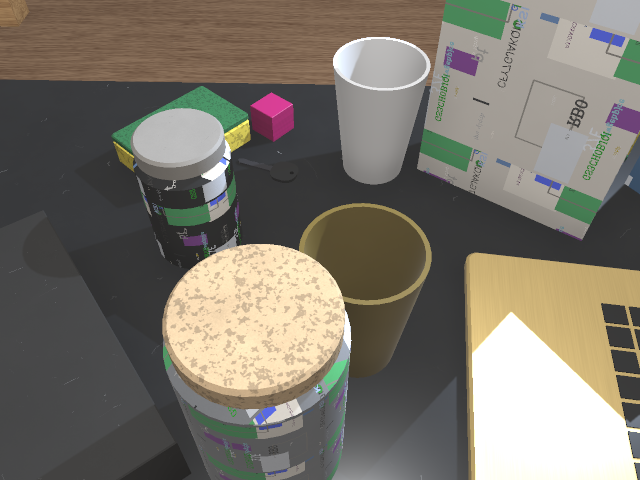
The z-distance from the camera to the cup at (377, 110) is 0.440 m.
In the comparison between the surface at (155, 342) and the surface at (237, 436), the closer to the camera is the surface at (237, 436).
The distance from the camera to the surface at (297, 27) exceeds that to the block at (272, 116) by 1.770 m.
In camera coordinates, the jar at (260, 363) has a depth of 0.230 m.
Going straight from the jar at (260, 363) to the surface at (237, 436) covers 0.039 m.
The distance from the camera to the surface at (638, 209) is 0.491 m.
